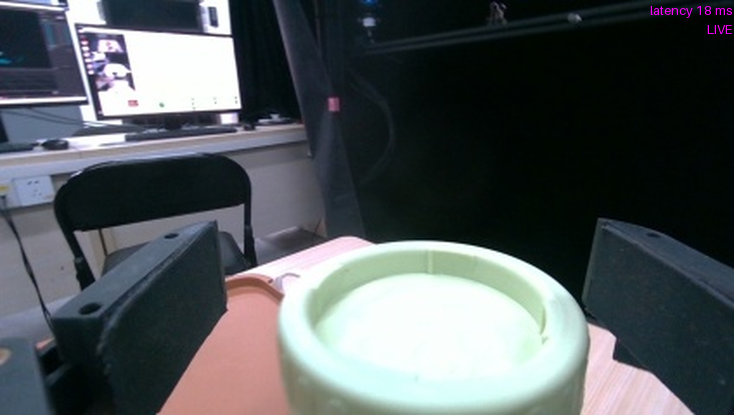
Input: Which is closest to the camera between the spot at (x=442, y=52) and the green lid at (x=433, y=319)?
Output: The green lid at (x=433, y=319).
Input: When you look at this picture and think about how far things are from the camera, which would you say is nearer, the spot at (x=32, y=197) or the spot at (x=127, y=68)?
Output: The spot at (x=32, y=197).
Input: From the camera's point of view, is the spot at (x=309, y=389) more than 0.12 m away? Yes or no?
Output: No.
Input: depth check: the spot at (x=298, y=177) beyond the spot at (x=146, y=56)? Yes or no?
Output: Yes.
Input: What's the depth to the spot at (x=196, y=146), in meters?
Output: 1.51 m.
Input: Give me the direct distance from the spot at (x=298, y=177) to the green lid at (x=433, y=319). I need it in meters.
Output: 1.80 m.
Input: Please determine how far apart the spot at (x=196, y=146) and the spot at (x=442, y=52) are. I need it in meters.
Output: 1.01 m.
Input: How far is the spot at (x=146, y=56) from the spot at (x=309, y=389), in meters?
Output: 1.84 m.
